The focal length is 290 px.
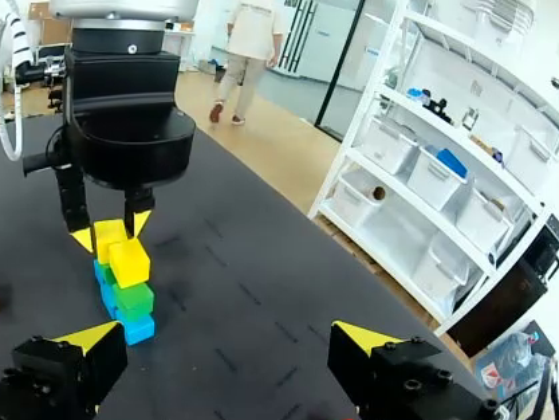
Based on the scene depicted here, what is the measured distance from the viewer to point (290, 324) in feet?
1.09

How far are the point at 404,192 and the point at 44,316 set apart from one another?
1.50 m

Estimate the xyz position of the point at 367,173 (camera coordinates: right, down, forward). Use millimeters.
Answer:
(546, -224, 1679)

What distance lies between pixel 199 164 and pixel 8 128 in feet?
1.62

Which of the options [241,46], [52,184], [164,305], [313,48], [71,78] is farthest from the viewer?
[313,48]

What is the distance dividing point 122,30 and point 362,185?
1637mm

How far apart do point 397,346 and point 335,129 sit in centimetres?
357.4

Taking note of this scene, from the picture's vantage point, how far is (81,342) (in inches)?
2.64

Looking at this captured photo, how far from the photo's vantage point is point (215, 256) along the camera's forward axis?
0.38m

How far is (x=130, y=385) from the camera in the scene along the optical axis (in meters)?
0.20

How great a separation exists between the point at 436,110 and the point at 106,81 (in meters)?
1.64

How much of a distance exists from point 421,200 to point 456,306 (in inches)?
29.40

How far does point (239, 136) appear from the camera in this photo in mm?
2559

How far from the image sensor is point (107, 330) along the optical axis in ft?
0.27

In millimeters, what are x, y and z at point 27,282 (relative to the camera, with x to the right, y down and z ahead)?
(-289, 82, 224)

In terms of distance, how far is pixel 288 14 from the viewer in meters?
3.16

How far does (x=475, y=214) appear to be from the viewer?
1173 millimetres

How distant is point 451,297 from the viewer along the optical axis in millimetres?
1470

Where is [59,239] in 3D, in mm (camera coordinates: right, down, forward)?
(-288, 36, 291)

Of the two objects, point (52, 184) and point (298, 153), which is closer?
point (52, 184)

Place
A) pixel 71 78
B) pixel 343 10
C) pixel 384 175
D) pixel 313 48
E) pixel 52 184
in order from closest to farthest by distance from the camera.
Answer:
pixel 71 78 → pixel 52 184 → pixel 384 175 → pixel 343 10 → pixel 313 48

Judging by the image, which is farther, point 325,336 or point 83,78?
point 325,336

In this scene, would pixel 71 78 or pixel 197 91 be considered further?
pixel 197 91
